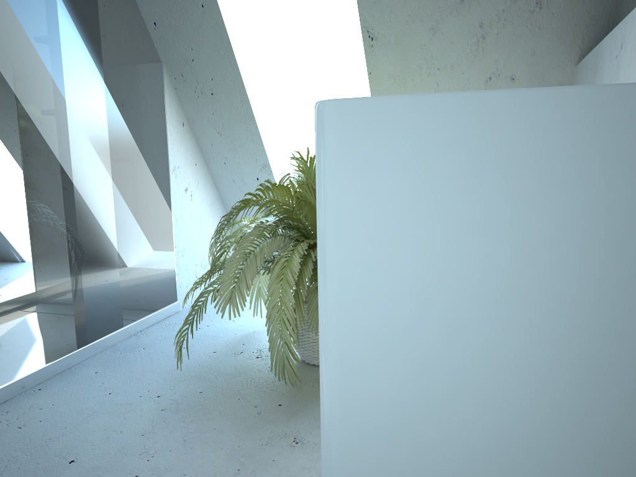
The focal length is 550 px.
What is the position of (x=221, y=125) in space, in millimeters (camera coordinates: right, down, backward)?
(-550, -645, -3135)

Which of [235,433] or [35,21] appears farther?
[35,21]

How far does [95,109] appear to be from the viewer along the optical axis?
2.43 m

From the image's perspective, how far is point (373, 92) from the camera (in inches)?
109

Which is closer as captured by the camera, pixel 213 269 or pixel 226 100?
pixel 213 269

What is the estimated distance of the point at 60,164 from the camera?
7.36 feet

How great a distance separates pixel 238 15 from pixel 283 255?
1484 millimetres

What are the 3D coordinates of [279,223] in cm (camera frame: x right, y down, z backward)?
(-15, -6, -215)

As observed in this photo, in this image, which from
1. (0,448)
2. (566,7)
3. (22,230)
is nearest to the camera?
(0,448)

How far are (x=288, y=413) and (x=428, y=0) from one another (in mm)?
1791

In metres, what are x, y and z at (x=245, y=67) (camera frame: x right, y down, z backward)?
(-0.38, -0.90, -2.90)

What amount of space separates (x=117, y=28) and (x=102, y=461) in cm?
191

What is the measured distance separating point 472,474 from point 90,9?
8.75 ft

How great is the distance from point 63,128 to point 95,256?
0.57 meters

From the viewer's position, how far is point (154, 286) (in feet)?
9.50

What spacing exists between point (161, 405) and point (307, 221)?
870 mm

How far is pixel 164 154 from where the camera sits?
2957mm

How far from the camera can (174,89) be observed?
3.03 m

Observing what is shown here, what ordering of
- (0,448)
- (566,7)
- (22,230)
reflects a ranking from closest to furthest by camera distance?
(0,448) < (22,230) < (566,7)

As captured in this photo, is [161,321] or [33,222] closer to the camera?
[33,222]

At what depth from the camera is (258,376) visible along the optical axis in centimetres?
219

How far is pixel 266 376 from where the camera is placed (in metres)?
2.19

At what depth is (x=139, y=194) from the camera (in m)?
2.75
